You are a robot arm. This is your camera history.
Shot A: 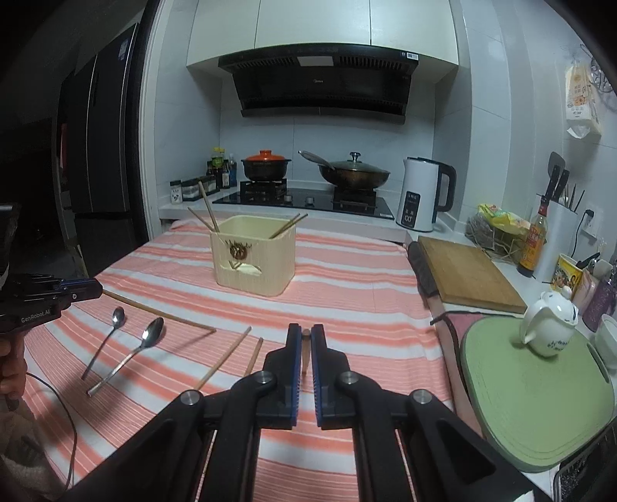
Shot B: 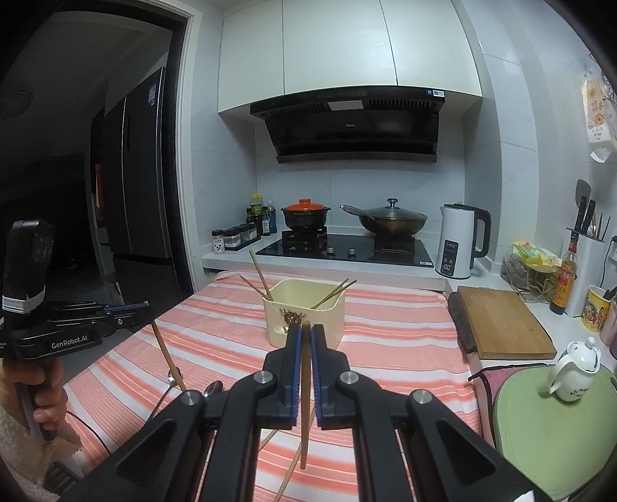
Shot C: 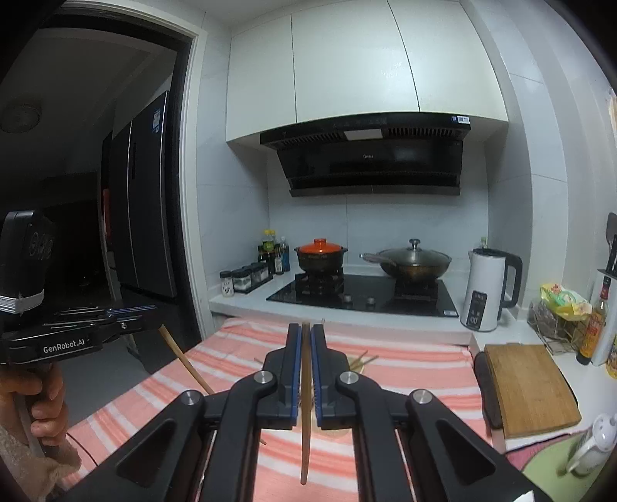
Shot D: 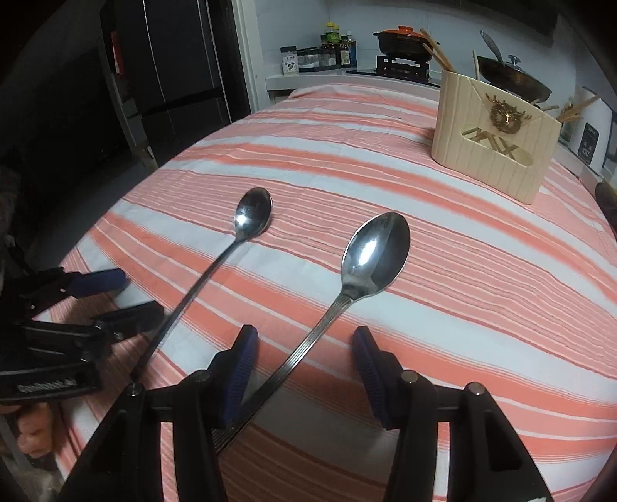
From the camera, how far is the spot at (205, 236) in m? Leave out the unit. 0.191
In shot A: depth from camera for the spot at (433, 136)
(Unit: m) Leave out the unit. 1.024
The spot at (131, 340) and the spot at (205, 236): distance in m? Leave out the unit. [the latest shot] 0.107
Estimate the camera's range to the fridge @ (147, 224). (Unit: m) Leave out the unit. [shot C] 1.006
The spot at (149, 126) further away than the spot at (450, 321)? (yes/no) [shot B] Yes
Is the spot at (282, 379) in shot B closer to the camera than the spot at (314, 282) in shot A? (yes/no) Yes
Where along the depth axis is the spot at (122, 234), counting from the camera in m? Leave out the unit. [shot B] 1.210
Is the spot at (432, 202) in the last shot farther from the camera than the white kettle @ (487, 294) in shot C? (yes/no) No
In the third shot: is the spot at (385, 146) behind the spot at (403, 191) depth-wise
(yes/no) No
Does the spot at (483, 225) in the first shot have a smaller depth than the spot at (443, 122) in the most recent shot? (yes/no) No
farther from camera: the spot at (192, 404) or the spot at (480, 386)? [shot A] spot at (480, 386)
